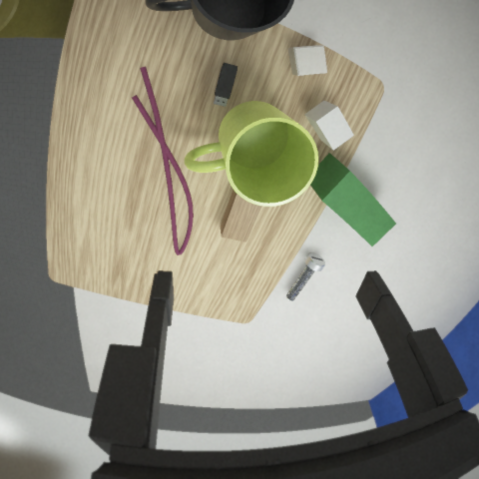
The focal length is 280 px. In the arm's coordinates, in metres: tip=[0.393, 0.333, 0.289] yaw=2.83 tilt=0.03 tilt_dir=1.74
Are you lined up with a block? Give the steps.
Block: at (239, 218)
Spot straight below the gripper: (233, 154)
Gap right in the image ≈ 0.009 m
Gap up in the image ≈ -0.072 m
Image right, in the arm's axes = (cos(yaw), sin(yaw)) = (cos(2.83), sin(2.83)) = (-0.952, 0.307)
Image up, in the arm's axes = (-sin(yaw), cos(yaw)) = (-0.307, -0.952)
Move = gap right * image right + gap up * image up = 0.009 * (-0.952, 0.307) + (-0.072) * (-0.307, -0.952) = (0.014, 0.071) m
Goal = tip + move = (0.393, 0.333) + (0.014, 0.071) = (0.407, 0.404) m
Length of the move = sqrt(0.014^2 + 0.071^2) = 0.072 m
Lined up (within 0.02 m)? 0.072 >= 0.02, so no
